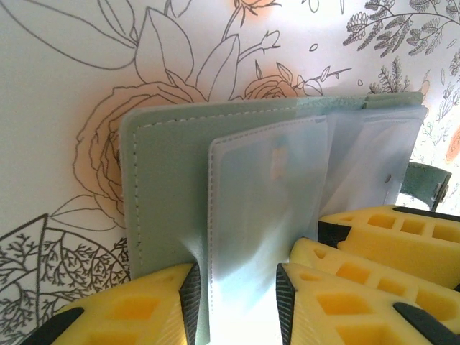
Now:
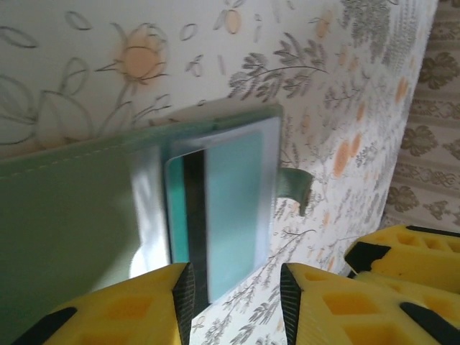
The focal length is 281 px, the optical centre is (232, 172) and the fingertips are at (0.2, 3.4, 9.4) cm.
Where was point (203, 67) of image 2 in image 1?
[320, 1]
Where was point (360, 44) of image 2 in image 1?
out of view
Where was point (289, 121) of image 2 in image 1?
[405, 85]
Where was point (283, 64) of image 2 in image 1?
[412, 8]
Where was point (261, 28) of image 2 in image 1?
out of view
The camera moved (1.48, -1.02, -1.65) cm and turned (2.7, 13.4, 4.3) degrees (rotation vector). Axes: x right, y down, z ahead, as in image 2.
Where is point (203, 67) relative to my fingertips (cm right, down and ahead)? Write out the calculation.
Same point in image 1: (320, 1)
Lens distortion: small
With the camera's turn undone = (320, 1) rotated by (-2.7, -13.4, -4.3) degrees = (239, 21)
Parallax in y = 21 - 67 = -46 px
Pixels from centre = 21 - 172 = -151 px
Depth = (focal length · move down - pixels from centre · move ahead) / parallax = (281 · (-1.02) - (-151) · (-1.65)) / (-46) = (-286.62 - 249.15) / (-46) = -535.77 / (-46) = 11.6 cm
Right of the camera = (x - centre x) · depth / focal length = (203 - 232) · 11.6 / 281 = -1.2 cm
Down from the camera = (y - centre y) · depth / focal length = (67 - 172) · 11.6 / 281 = -4.3 cm
From the fingertips = (right, down, depth) - fingertips = (-1.2, -4.3, 11.6) - (0.2, 3.4, 9.4) = (-1.4, -7.7, 2.2) cm
Between the fingers? no
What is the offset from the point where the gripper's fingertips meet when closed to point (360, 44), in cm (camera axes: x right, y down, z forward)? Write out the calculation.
Same point in image 1: out of view, so can't triangulate
Estimated depth ≈ 24.2 cm
Right of the camera ≈ 11.2 cm
Down from the camera ≈ -11.2 cm
From the fingertips = (right, down, depth) - fingertips = (11.2, -11.2, 24.2) - (0.2, 3.4, 9.4) = (11.0, -14.6, 14.8) cm
Between the fingers? no
